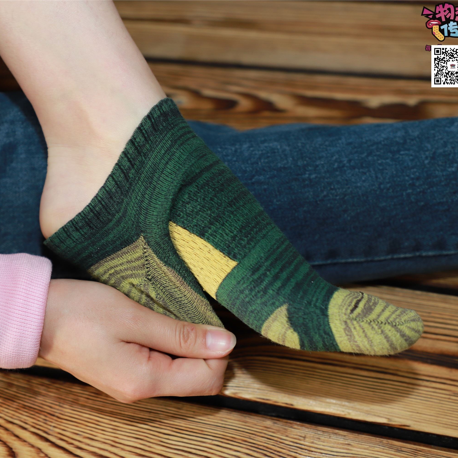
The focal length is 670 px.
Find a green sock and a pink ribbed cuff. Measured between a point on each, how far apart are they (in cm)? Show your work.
Green sock: pixel (215, 249), depth ≈ 38.0 cm
Pink ribbed cuff: pixel (2, 309), depth ≈ 37.4 cm
Gap across the image ≈ 12.4 cm
Depth gap = 38.0 − 37.4 = 0.6 cm
Total distance = √(gap across the image² + depth gap²) = √(12.4² + 0.6²) = 12.4 cm
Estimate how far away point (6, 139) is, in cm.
43.7
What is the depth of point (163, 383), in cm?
39.2
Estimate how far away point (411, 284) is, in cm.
47.7
